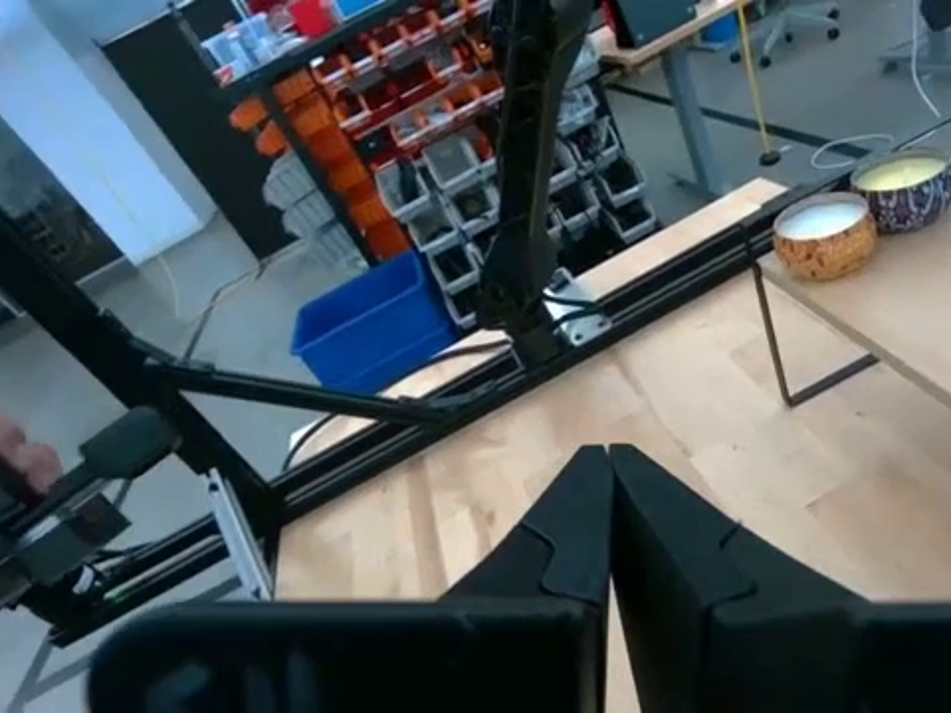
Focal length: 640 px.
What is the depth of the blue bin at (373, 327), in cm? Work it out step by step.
Real size: about 48.4 cm
Edges: (308, 365), (432, 299)
Size in pixels = sqrt((432 - 308)^2 + (365 - 299)^2) = 140 px
Depth = focal length * real size / size in pixels = 640 * 48.4 / 140 = 221.3 cm
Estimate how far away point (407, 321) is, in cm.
224.7
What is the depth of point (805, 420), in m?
0.53
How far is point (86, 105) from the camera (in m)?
4.14
